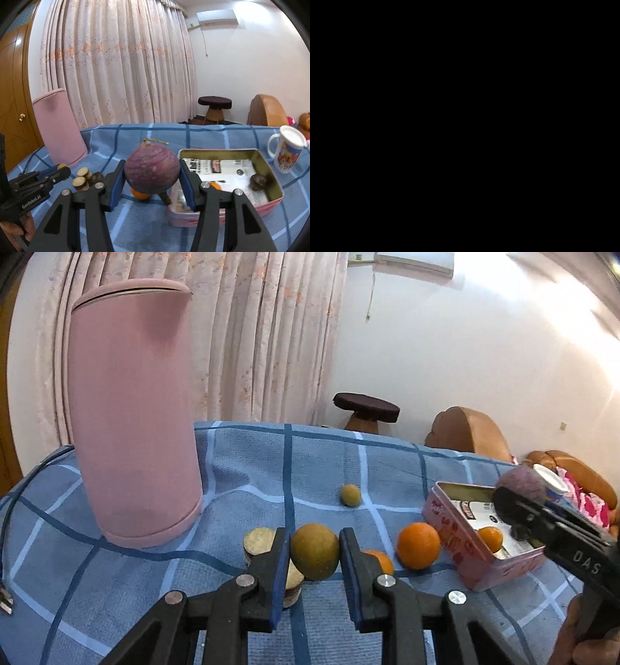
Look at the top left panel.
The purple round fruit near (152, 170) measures 1.7 in across.
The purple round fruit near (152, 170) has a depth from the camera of 3.4 in.
